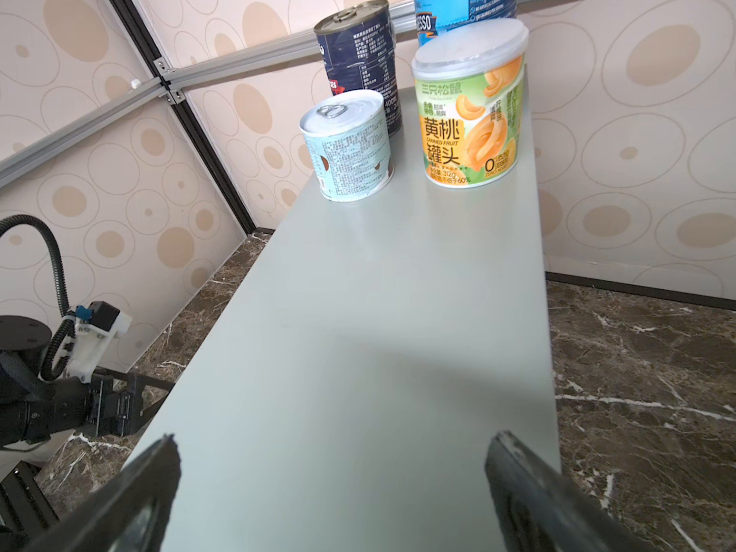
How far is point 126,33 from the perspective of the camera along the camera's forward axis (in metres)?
0.632

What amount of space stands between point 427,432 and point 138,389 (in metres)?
0.378

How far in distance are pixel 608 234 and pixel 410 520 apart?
592 millimetres

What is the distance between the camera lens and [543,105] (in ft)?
1.544

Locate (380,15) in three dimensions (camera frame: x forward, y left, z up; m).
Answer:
(0.286, -0.010, 0.220)

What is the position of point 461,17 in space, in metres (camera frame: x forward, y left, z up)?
(0.261, -0.073, 0.195)

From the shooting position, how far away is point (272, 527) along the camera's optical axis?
134 millimetres

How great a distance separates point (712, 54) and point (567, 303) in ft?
1.093

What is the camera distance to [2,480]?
56.6 centimetres

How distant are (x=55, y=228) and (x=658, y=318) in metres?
1.078

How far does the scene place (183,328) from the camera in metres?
0.748

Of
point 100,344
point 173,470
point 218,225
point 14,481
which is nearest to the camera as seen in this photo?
point 173,470

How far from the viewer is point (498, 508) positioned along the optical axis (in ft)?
0.305

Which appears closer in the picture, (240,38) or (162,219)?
(240,38)

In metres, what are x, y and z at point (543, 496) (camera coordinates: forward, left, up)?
(0.074, -0.038, -0.045)

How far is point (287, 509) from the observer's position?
0.137m

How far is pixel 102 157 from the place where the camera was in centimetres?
63.1

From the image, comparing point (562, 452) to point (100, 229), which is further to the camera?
point (100, 229)

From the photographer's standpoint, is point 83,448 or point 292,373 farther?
point 83,448

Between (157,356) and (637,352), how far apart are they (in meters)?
0.901

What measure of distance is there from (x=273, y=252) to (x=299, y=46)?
0.431 metres

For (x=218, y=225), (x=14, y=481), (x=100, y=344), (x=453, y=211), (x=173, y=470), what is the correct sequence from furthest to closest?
(x=218, y=225) → (x=14, y=481) → (x=100, y=344) → (x=453, y=211) → (x=173, y=470)

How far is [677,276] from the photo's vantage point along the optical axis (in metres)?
0.559
